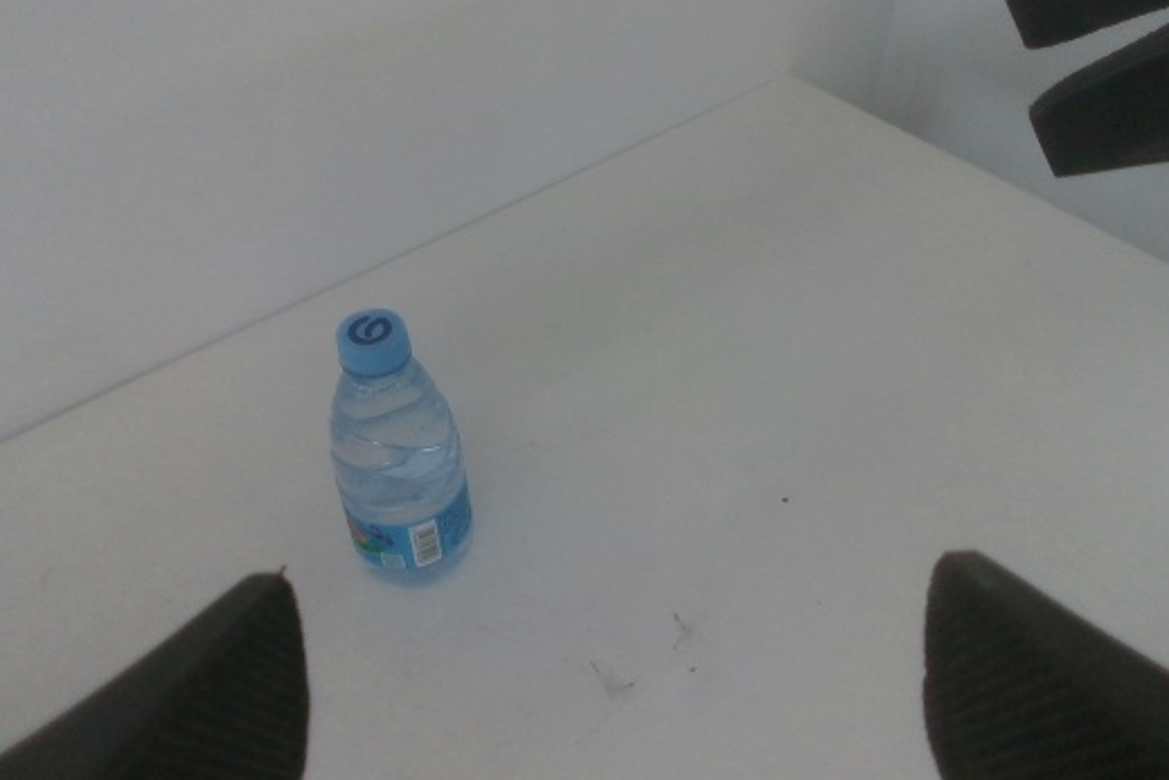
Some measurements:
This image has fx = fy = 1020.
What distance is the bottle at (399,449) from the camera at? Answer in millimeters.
Around 479 millimeters.
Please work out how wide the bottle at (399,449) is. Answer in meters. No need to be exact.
Approximately 0.06 meters.
